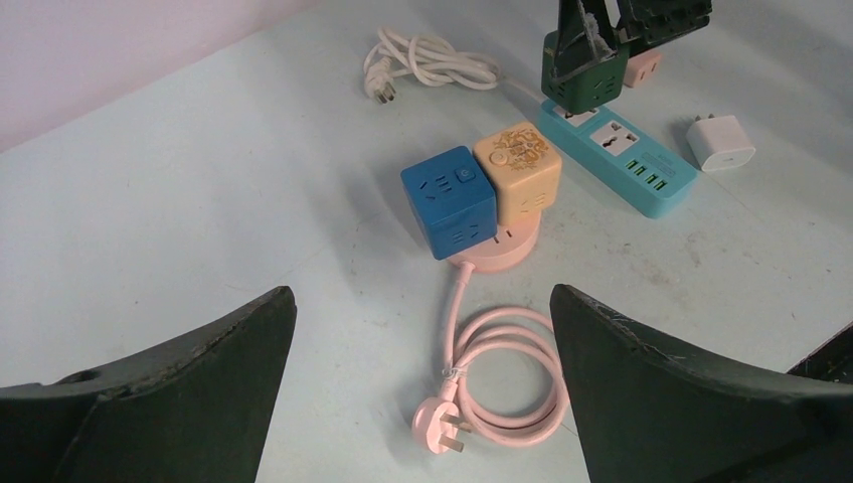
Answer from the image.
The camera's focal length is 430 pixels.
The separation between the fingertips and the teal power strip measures 12.7 inches.
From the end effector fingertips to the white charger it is 15.0 inches.
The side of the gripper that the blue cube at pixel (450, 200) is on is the right.
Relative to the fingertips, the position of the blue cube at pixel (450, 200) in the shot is higher.
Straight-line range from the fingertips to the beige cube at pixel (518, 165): 8.3 inches.
